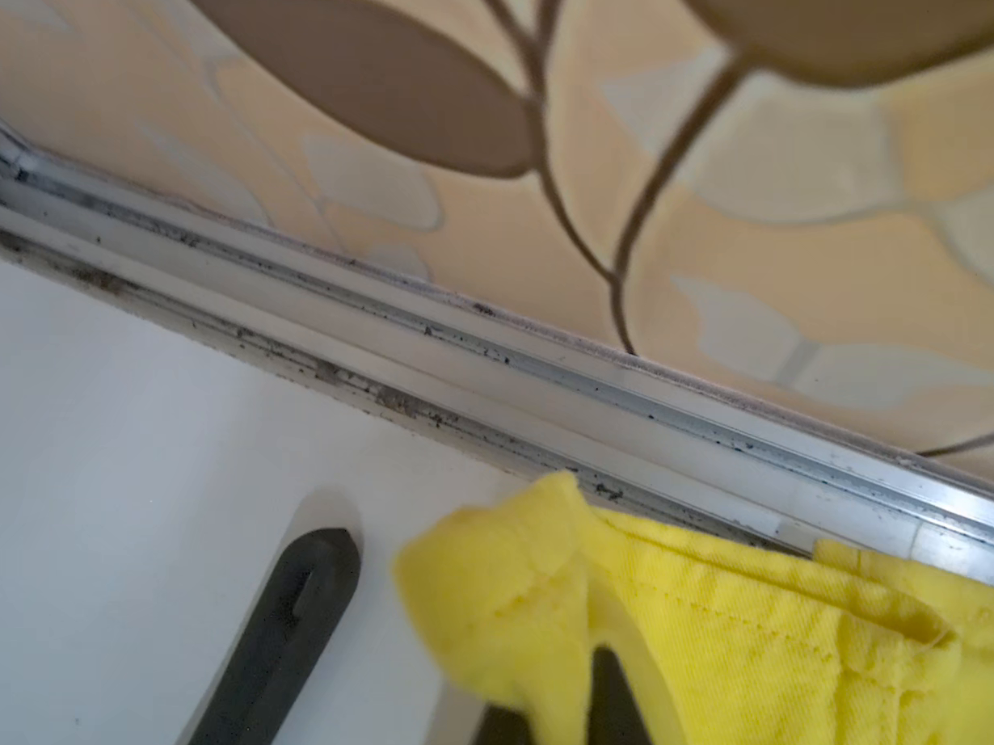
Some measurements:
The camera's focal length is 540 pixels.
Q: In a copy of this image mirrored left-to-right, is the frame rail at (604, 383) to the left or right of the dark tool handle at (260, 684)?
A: left
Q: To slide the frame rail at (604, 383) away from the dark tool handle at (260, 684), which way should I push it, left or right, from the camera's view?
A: right
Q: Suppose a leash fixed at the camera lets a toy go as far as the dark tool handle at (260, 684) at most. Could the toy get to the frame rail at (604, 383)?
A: no
